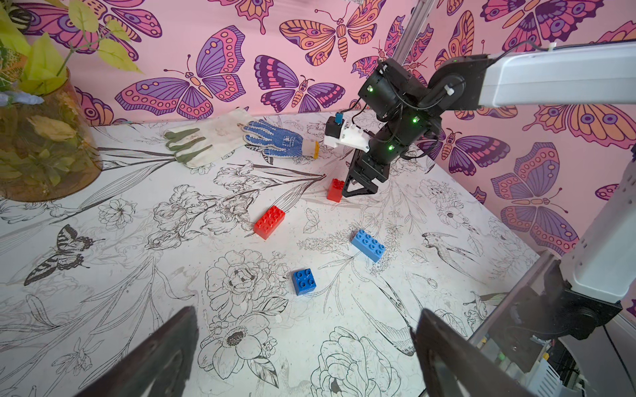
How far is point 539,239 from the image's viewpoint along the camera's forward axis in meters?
0.620

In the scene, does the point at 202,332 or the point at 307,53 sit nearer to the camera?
the point at 202,332

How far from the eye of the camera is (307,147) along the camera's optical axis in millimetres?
655

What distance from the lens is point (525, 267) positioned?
0.558 meters

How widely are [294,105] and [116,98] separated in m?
0.470

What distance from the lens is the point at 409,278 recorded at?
1.501 feet

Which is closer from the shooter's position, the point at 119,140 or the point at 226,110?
the point at 119,140

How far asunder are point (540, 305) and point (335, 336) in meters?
0.417

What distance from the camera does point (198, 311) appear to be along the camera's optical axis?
0.330 m

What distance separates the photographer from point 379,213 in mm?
557

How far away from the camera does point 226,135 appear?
578 mm

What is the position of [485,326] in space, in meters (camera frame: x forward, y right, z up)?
(0.427, 0.337, -0.238)

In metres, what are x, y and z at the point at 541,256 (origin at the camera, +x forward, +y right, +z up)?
(0.595, 0.619, -0.156)

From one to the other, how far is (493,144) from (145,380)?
870 millimetres

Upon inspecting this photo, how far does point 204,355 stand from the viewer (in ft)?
0.985

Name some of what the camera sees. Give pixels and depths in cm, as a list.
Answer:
- short red brick (336, 190): 53.4 cm
- short blue brick (305, 282): 37.9 cm
- blue dotted glove (275, 140): 63.3 cm
- long red brick (269, 222): 43.4 cm

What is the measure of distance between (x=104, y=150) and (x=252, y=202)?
1.080ft
